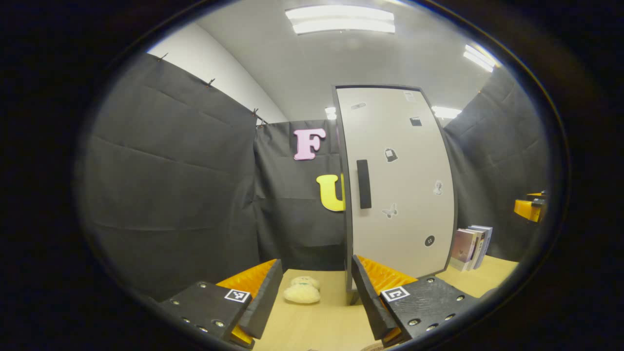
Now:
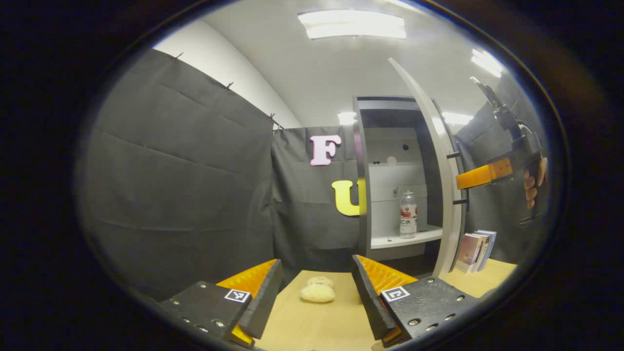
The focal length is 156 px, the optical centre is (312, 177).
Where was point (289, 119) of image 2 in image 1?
[273, 113]
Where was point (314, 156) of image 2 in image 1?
[298, 150]
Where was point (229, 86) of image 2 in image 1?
[211, 82]
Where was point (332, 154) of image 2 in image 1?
[317, 148]
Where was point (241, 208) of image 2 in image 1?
[223, 206]
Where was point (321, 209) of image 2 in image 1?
[305, 205]
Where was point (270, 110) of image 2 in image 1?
[254, 105]
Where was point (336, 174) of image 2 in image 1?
[320, 169]
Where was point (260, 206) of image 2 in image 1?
[243, 203]
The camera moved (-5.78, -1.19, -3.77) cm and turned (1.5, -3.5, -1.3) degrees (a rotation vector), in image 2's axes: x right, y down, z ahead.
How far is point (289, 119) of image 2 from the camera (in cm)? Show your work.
In image 1: (273, 113)
Lens distortion: too large to triangulate
Depth ≈ 278.9 cm
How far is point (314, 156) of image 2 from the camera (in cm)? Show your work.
In image 1: (298, 150)
Lens distortion: small
Without the rotation = (298, 150) rotated by (-1.5, 3.5, 1.3) degrees = (308, 154)
Parallax in x = 308 − 314 = -6 px, too small to triangulate
Depth ≈ 144.2 cm
